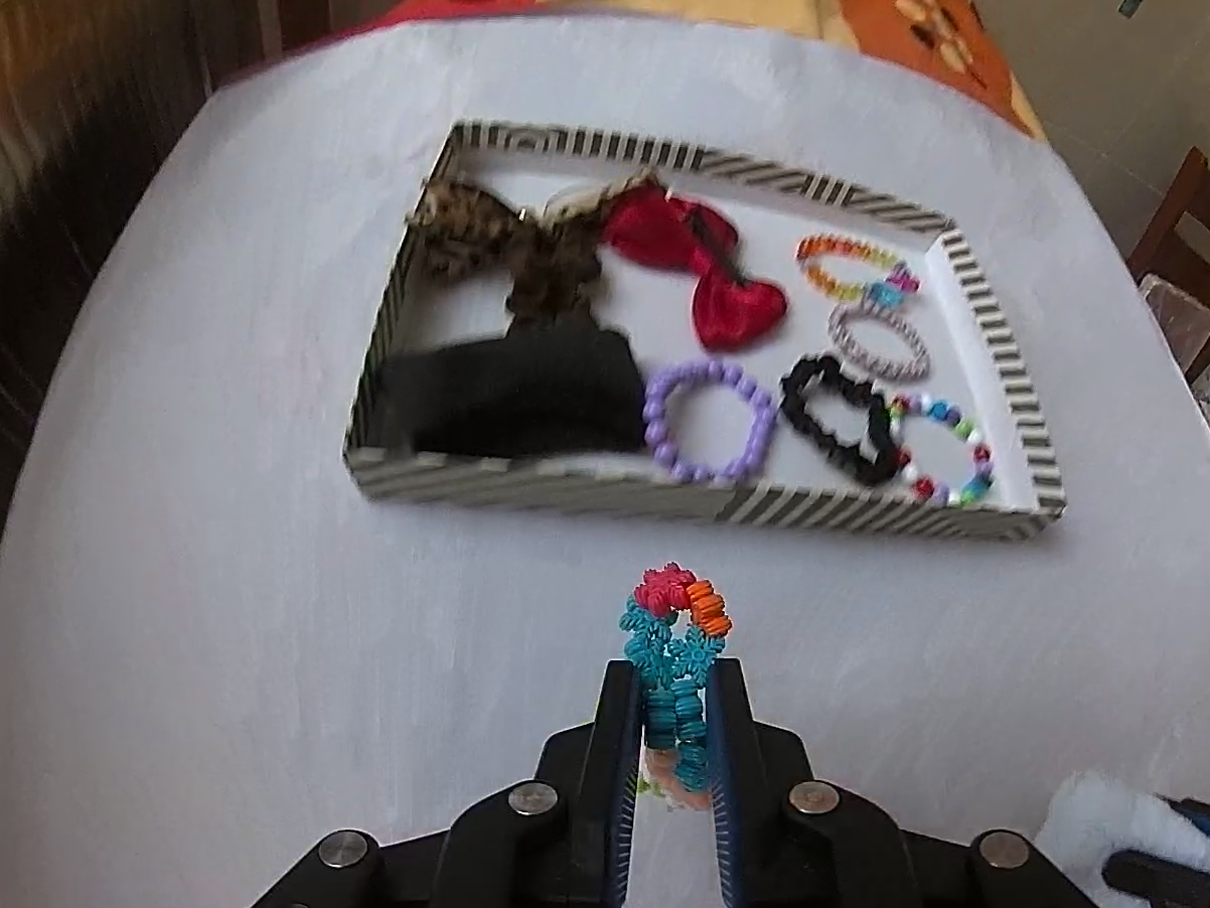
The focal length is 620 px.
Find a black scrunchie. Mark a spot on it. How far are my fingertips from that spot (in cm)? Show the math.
Where the fingertips would meet: pixel (675, 681), depth: about 13.1 cm
Black scrunchie: pixel (879, 468), depth: about 27.9 cm
Ahead = object depth - fingertip depth = 27.9 - 13.1 = 14.8 cm
Right of the fingertips: about 9.5 cm
Down from the fingertips: about -5.9 cm
Total distance = sqrt(ahead^2 + right^2 + down^2) = sqrt(14.8^2 + 9.5^2 + (-5.9)^2) = 18.5 cm
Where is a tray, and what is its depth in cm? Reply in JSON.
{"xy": [778, 204], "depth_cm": 35.3}
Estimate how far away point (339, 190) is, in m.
0.28
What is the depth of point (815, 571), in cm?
26.0
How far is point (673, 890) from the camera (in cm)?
19.4
